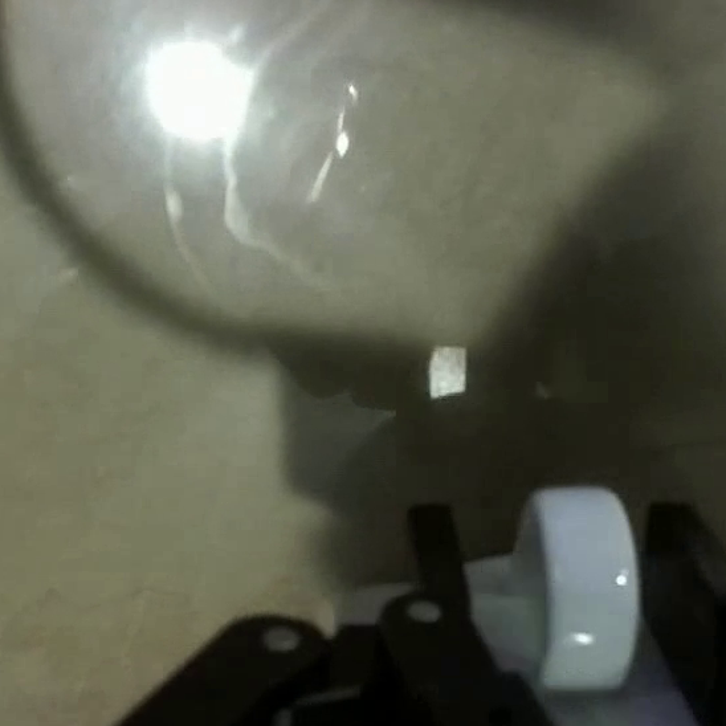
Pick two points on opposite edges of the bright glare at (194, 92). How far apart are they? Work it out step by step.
Real size ≈ 1.7 cm
Opposite edges: (146, 92), (251, 92)
Apparent size = 251 - 146 = 105 px
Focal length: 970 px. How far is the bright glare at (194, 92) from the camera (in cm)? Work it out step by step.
Depth = focal length × real size / apparent size = 970 × 1.7 / 105 = 15.7 cm
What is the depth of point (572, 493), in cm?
14.7
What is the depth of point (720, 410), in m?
0.189
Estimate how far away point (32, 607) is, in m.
0.207
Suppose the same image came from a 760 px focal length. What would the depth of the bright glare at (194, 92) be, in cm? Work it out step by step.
Depth = focal length × real size / apparent size = 760 × 1.7 / 105 = 12.3 cm
